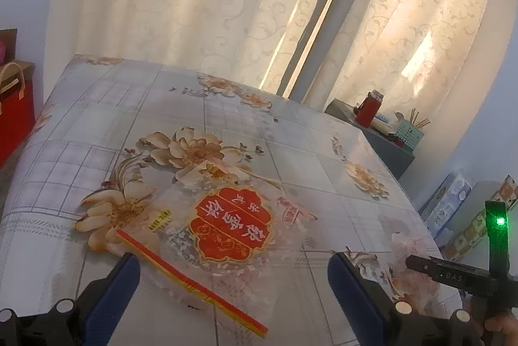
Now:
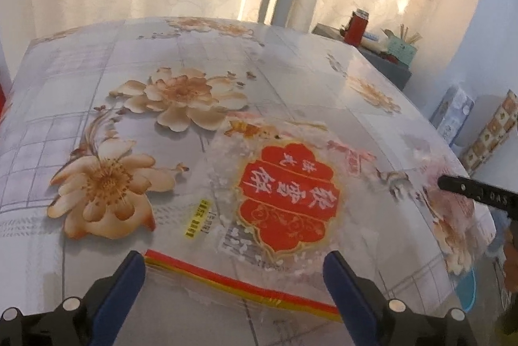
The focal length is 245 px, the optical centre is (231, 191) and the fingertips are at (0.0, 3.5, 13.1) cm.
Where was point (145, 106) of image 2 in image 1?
[167, 160]
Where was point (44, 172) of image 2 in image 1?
[77, 192]
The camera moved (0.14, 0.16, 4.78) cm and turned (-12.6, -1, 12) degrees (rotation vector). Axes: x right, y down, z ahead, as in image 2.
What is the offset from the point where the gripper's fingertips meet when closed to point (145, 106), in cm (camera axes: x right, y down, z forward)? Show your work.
Match in image 1: (167, 160)
Lens distortion: too large to triangulate
Estimated depth ≈ 20.2 cm
Right of the camera ≈ -7.8 cm
Down from the camera ≈ -7.7 cm
From the fingertips = (right, down, depth) - fingertips = (-7.8, -7.7, 20.2) - (0.0, 3.5, 13.1) = (-7.8, -11.2, 7.1) cm
Is that point where the fingertips would close? no
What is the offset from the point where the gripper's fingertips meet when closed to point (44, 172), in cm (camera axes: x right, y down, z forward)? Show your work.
Match in image 1: (77, 192)
Lens distortion: too large to triangulate
Estimated depth ≈ 14.0 cm
Right of the camera ≈ -13.6 cm
Down from the camera ≈ -1.4 cm
From the fingertips = (right, down, depth) - fingertips = (-13.6, -1.4, 14.0) - (0.0, 3.5, 13.1) = (-13.6, -4.9, 0.9) cm
Is that point where the fingertips would close? no
